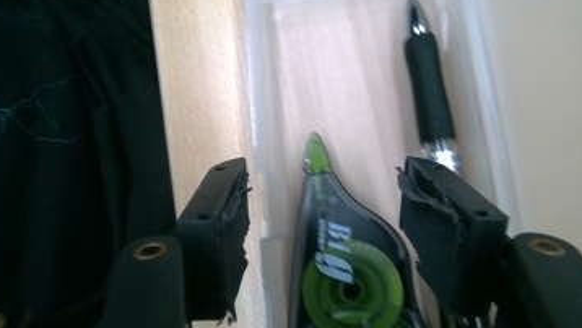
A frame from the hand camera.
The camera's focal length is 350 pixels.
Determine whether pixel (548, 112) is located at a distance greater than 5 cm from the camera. Yes
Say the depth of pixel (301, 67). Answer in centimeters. About 13.9 cm
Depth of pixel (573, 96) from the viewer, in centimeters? About 11.9 cm
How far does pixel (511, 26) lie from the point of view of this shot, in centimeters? About 12.6 cm
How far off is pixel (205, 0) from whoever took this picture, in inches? About 6.0 in
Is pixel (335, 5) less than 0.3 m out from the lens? Yes
